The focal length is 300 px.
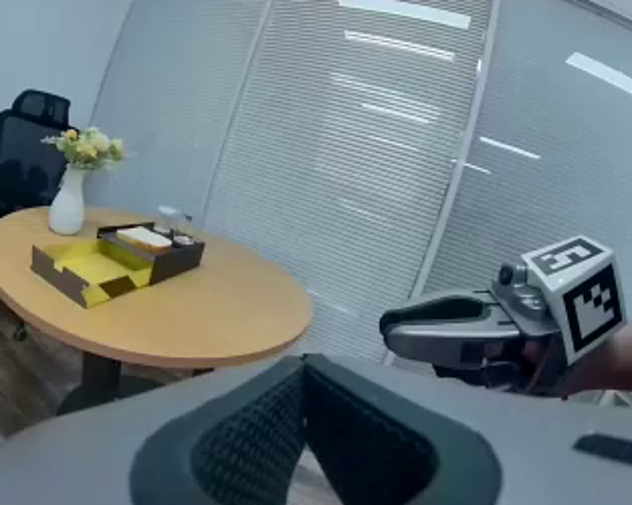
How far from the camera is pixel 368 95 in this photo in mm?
1237

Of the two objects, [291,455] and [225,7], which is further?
[225,7]

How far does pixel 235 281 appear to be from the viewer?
0.932m

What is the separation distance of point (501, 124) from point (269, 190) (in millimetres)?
1084

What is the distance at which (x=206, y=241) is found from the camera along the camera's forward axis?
1.241 metres

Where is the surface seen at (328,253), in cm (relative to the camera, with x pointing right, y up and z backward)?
(5.5, -0.6, -139.0)

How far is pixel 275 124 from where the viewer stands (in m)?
1.358

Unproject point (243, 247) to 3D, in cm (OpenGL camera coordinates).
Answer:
(-32.3, 1.8, -133.7)

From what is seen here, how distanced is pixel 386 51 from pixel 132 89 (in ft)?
5.060

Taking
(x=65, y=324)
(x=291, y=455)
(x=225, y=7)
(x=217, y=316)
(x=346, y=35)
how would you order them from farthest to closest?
1. (x=225, y=7)
2. (x=346, y=35)
3. (x=217, y=316)
4. (x=65, y=324)
5. (x=291, y=455)

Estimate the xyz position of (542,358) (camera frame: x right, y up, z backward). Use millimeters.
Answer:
(171, -86, -205)

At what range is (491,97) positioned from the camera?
3.611 ft

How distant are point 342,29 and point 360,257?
1086mm

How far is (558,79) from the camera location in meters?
1.014

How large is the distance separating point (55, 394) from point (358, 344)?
1.326 meters

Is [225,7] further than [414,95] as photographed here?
Yes

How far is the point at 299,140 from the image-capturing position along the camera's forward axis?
134.3 centimetres

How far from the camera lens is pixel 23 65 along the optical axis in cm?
112.5

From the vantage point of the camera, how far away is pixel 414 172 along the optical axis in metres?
1.240

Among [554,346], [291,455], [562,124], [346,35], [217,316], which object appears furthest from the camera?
[346,35]

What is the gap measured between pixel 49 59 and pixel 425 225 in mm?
2356

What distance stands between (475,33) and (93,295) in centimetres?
165.9

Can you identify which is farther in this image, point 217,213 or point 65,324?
point 217,213
